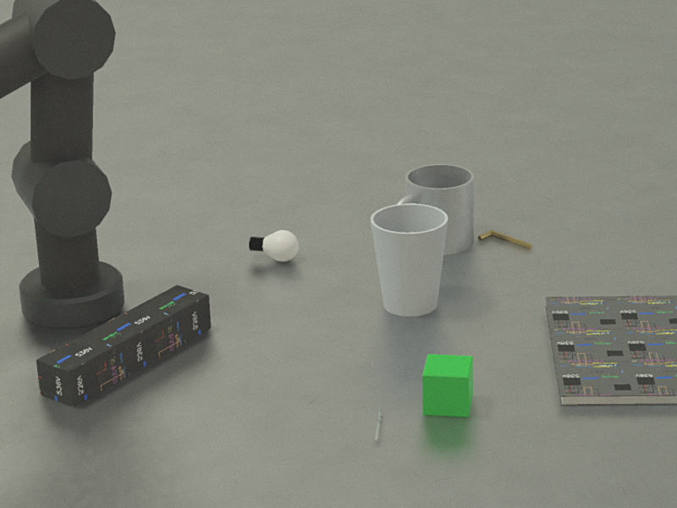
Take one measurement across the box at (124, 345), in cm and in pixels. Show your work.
Physical size ≈ 5.7 cm
Edge pixels: (111, 320), (137, 369)
Apparent size = √((137 - 111)² + (369 - 320)²) = 55 px
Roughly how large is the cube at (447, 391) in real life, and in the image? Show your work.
Physical size ≈ 5.9 cm
Edge pixels: (446, 416), (449, 355)
Apparent size = √((449 - 446)² + (416 - 355)²) = 61 px
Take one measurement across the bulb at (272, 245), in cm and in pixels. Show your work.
Physical size ≈ 5.8 cm
Edge pixels: (249, 245), (298, 245)
Apparent size = 298 - 249 = 49 px
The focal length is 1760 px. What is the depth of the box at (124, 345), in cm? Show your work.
Depth = focal length · physical size / apparent size = 1760 · 5.7 / 55 = 182.4 cm
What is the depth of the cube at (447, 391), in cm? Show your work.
Depth = focal length · physical size / apparent size = 1760 · 5.9 / 61 = 170.2 cm
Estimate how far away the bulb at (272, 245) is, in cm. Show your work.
Depth = focal length · physical size / apparent size = 1760 · 5.8 / 49 = 208.3 cm
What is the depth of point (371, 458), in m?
1.593
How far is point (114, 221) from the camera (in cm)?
212.1
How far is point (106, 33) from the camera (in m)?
1.754
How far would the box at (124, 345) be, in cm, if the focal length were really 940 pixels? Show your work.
Depth = focal length · physical size / apparent size = 940 · 5.7 / 55 = 97.4 cm
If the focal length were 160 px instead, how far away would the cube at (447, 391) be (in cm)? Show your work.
Depth = focal length · physical size / apparent size = 160 · 5.9 / 61 = 15.5 cm
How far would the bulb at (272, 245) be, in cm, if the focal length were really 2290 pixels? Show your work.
Depth = focal length · physical size / apparent size = 2290 · 5.8 / 49 = 271.1 cm
